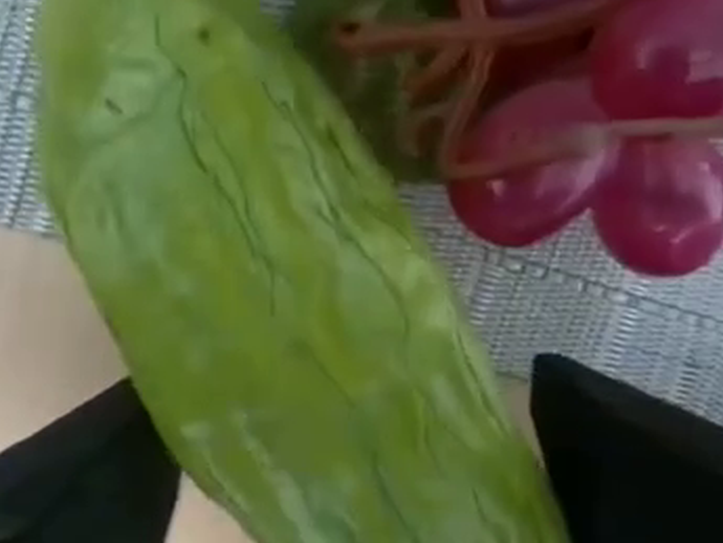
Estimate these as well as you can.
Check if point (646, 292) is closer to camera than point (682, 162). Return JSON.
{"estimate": false}

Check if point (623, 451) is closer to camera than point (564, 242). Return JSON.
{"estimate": true}

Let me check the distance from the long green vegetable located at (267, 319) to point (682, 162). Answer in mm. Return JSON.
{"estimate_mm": 52}

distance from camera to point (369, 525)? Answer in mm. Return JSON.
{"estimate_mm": 77}

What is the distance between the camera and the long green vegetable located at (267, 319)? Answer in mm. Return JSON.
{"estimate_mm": 72}

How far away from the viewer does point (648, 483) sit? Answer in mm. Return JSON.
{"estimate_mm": 80}

